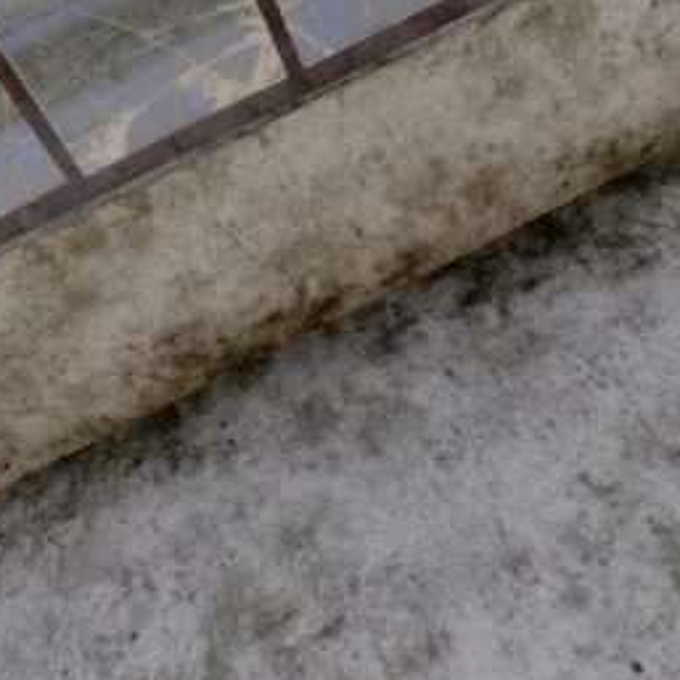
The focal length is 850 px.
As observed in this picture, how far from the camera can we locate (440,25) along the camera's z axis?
249 cm

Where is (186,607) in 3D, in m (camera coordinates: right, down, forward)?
(-0.43, 0.74, 2.42)

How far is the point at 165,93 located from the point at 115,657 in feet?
50.7

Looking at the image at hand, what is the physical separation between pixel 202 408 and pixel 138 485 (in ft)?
1.09

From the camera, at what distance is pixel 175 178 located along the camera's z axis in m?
2.50

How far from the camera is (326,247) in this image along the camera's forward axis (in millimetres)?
2820

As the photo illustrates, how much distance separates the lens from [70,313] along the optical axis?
2.68 meters

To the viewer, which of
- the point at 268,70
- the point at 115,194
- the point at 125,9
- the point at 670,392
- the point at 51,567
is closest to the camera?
the point at 670,392

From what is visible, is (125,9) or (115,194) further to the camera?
(125,9)

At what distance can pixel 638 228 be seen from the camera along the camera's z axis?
9.21 ft

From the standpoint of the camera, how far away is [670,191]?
2.87m

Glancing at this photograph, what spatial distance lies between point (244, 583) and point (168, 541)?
33 cm

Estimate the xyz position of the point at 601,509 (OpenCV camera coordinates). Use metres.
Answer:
(0.67, 0.42, 2.18)

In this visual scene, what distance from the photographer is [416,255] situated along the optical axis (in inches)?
116

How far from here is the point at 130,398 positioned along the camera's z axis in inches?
116

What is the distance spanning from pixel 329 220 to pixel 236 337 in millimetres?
529

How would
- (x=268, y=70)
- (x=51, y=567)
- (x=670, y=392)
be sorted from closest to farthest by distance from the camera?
(x=670, y=392) → (x=51, y=567) → (x=268, y=70)

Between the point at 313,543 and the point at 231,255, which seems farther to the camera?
the point at 231,255

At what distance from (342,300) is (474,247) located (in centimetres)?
51

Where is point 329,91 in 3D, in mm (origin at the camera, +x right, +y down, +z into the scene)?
(-32, -753, 2494)

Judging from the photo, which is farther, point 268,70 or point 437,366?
point 268,70

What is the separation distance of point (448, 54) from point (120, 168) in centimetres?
104

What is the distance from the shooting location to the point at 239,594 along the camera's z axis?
239cm
